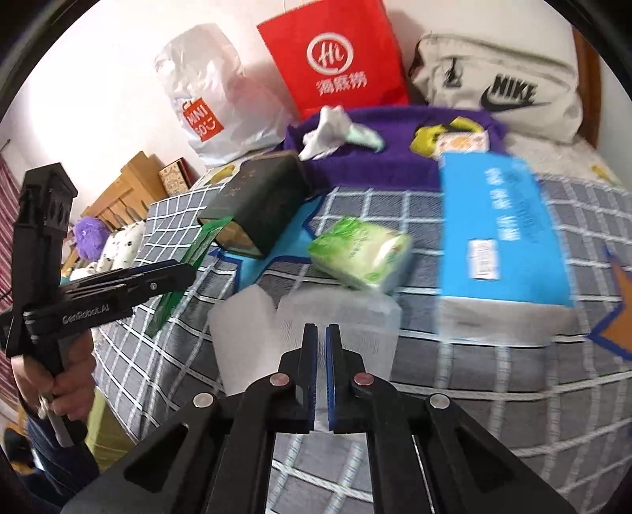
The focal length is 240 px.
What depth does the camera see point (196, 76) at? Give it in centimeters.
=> about 30.9 cm
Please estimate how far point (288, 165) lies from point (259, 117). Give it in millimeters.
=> about 258 mm
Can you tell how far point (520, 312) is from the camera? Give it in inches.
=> about 3.7 in
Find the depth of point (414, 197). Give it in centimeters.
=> about 23.7 cm
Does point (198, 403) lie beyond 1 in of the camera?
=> yes
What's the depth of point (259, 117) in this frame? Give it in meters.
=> about 0.409 m
